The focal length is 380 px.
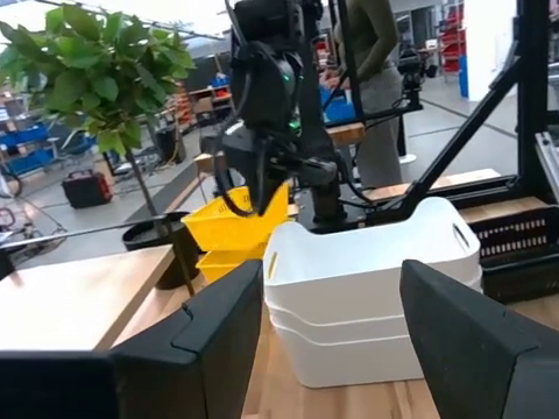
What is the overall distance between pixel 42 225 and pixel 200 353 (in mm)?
4850

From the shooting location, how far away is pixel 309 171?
0.50 metres

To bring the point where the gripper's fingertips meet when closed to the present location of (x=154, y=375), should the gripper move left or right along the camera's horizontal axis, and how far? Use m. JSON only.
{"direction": "left", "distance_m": 0.031}

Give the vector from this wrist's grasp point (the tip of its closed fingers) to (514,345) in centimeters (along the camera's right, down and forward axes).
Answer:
(2.1, 0.2, -4.9)

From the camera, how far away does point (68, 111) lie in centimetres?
49.3

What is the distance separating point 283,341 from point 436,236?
19.9 centimetres

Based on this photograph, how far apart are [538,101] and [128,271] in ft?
2.15

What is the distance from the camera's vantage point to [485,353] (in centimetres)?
6.5

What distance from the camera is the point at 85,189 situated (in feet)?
15.15

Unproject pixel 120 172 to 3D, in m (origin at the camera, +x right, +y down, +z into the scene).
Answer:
(-2.260, -0.524, 5.540)

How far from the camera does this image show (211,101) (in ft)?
15.07

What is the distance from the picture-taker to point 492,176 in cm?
75.6

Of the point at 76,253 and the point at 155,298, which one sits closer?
the point at 155,298

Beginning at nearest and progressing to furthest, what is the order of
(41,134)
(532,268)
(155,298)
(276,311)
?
(276,311) → (532,268) → (155,298) → (41,134)

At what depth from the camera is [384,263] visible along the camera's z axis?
43.5cm

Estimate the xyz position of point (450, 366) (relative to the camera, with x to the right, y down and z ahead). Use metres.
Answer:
(0.036, 0.033, 0.077)

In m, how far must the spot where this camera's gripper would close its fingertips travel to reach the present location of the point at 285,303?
0.24

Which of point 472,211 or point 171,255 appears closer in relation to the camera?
point 171,255

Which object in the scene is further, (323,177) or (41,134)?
(41,134)

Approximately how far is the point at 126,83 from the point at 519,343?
0.52m

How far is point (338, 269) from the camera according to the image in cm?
44.9

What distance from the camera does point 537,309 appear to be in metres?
0.39

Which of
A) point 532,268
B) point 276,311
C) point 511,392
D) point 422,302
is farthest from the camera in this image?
point 532,268

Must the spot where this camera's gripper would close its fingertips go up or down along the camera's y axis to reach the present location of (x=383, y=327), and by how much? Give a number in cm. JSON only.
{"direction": "down", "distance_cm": 8.5}

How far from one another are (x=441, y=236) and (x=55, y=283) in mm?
405

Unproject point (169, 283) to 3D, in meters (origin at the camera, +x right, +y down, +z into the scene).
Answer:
(-0.183, 0.124, 0.643)

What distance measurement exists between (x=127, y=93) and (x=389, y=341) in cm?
42.4
